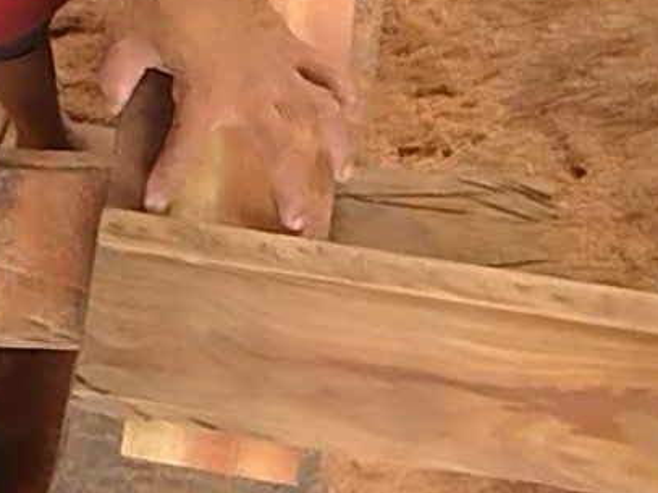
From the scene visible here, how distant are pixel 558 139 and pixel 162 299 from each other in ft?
1.761

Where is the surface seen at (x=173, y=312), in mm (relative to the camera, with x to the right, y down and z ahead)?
(-92, 38, 551)

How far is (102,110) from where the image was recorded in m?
1.245

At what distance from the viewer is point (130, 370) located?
539mm

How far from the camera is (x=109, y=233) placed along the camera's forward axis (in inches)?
21.55

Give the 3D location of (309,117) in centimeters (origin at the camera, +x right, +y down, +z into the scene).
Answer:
(-1.3, -7.7, 55.9)

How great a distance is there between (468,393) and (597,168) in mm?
442

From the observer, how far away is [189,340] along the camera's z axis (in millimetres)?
549

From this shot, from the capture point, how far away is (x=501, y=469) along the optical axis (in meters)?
0.570

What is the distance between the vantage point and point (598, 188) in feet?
3.094

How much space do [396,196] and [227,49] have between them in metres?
0.176

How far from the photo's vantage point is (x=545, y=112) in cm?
97.0

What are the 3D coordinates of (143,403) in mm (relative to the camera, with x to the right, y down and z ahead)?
(-107, 88, 537)

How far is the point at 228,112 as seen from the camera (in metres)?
0.545

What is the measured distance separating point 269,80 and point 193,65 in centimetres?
4.9

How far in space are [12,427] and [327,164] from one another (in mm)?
737

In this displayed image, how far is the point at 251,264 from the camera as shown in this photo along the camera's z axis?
22.11 inches

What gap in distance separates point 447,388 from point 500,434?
38 mm
